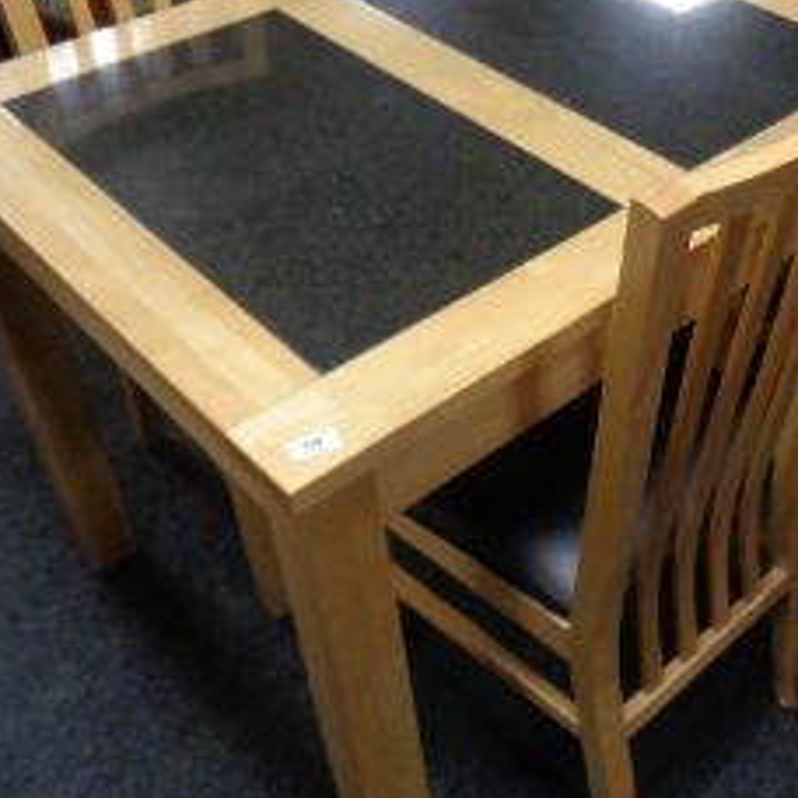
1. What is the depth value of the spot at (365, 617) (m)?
Estimated at 1.65 metres.
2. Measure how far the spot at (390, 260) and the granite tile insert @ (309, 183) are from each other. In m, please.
Looks like 0.18 metres.
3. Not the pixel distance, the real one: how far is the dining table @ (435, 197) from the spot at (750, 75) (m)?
approx 0.45 metres
